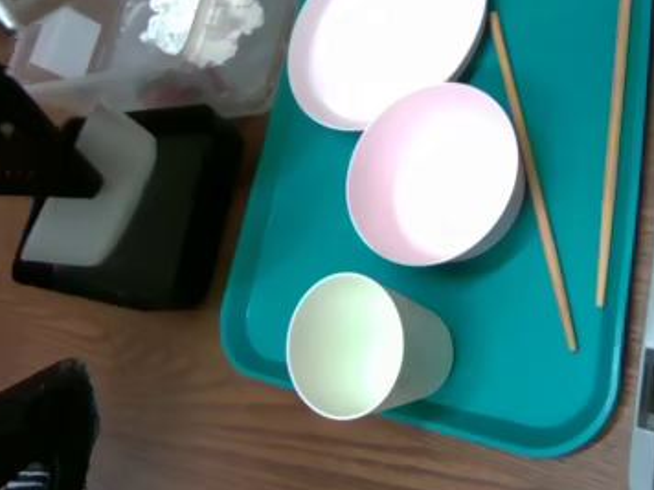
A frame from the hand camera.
If something struck the white bowl at (432, 180) on its left as seen in the photo, would the white bowl at (432, 180) move toward the edge or the middle of the frame?
(a) the middle (b) the edge
-> (b) the edge
Where, left or right, would the white bowl at (432, 180) be in a top-bottom flipped copy of the picture?
(a) right (b) left
-> (a) right
